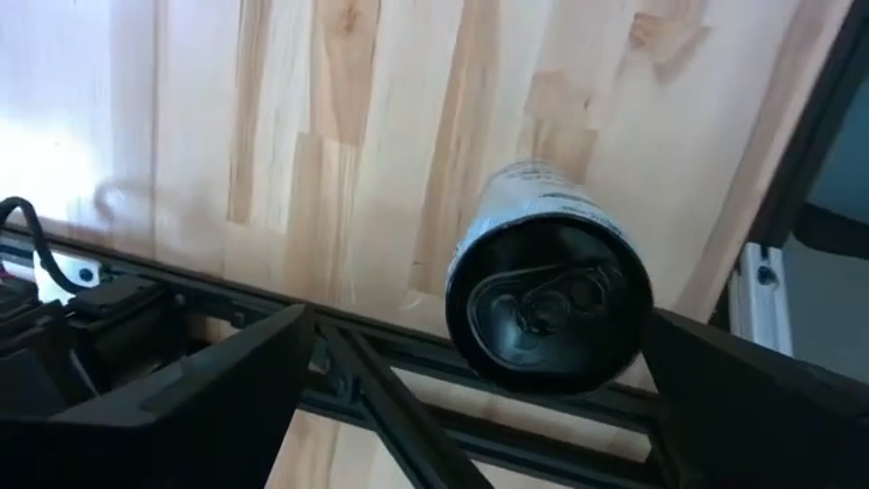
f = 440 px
the pale can near (550, 306) offset from gripper (L/R) ... right by 0.02 meters
